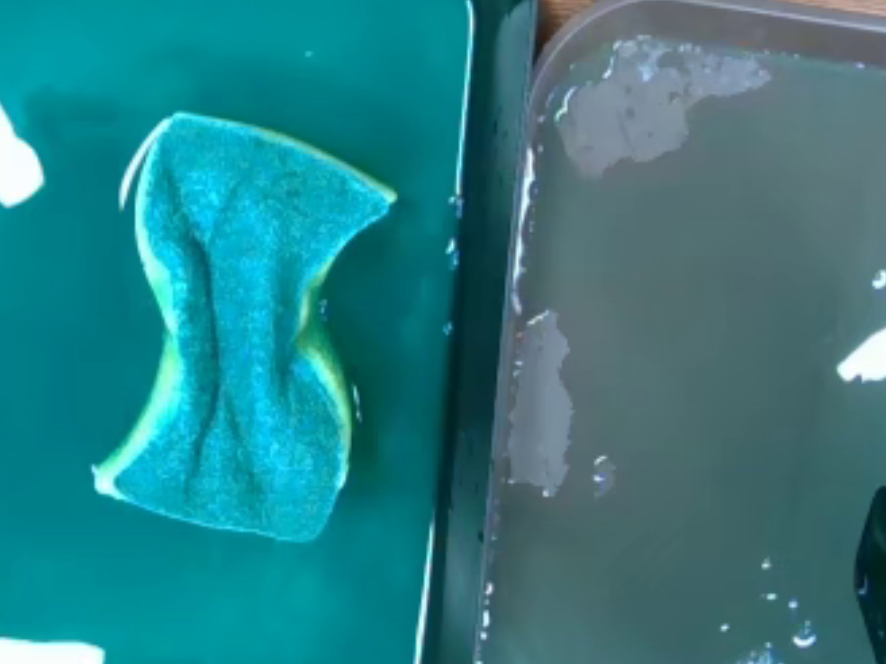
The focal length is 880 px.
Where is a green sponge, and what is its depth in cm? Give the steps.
Location: (239, 373)
Edges: (202, 525), (269, 131)
Apparent size = sqrt((269 - 202)^2 + (525 - 131)^2) = 400 px
True size: about 11.3 cm
Distance = focal length * true size / apparent size = 880 * 11.3 / 400 = 24.9 cm
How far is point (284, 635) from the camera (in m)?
0.28
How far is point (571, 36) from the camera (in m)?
0.27
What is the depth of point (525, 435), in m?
0.29
